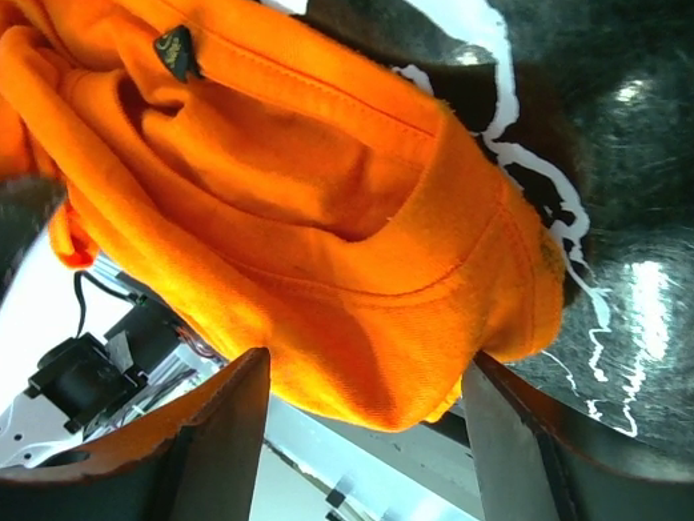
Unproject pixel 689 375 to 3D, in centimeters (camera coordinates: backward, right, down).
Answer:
(-12.1, 8.3, 2.8)

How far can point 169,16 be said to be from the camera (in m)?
0.14

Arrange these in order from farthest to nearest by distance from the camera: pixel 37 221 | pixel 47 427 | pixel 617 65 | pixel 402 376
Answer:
1. pixel 47 427
2. pixel 37 221
3. pixel 402 376
4. pixel 617 65

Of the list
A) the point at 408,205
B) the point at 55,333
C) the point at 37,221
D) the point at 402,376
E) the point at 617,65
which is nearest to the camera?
the point at 617,65

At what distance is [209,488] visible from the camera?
3.63 inches

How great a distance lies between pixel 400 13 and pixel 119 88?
89 mm

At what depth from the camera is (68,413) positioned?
0.48 metres

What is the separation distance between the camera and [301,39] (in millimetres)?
125

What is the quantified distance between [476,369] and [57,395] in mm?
470

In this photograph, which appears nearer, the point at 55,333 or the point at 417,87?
the point at 417,87

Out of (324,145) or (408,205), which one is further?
(324,145)

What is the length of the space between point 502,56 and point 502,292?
50 millimetres

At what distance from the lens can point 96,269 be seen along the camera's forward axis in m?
0.65

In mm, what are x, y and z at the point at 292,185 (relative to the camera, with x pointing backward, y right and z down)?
(-137, -14, -19)

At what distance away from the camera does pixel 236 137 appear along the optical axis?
5.50 inches

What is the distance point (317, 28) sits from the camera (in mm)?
124

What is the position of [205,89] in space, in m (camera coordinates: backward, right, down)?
(-0.142, -0.037, -0.045)

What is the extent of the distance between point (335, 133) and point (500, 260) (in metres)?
0.06

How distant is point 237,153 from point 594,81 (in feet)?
0.28

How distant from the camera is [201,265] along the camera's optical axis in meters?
0.14

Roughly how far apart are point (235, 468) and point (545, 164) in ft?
0.30

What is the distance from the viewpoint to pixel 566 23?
8.5 cm

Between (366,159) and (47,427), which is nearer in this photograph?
(366,159)
